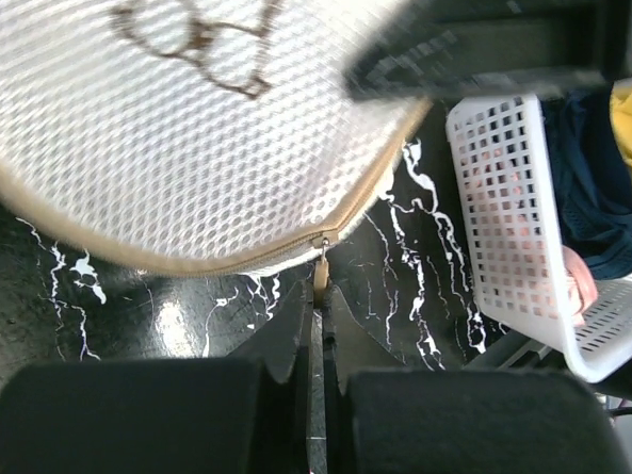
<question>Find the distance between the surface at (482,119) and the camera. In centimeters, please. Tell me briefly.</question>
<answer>From the lens, the surface at (482,119) is about 32.7 cm away.</answer>
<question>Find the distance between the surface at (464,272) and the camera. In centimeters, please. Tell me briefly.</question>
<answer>From the lens, the surface at (464,272) is about 38.1 cm away.</answer>
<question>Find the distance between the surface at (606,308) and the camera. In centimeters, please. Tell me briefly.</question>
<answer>From the lens, the surface at (606,308) is about 38.1 cm away.</answer>
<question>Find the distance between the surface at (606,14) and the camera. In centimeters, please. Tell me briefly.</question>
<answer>From the lens, the surface at (606,14) is about 11.3 cm away.</answer>
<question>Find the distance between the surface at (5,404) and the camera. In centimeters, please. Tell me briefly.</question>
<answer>From the lens, the surface at (5,404) is about 3.3 cm away.</answer>
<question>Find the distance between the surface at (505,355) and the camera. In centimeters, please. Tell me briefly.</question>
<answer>From the lens, the surface at (505,355) is about 40.8 cm away.</answer>
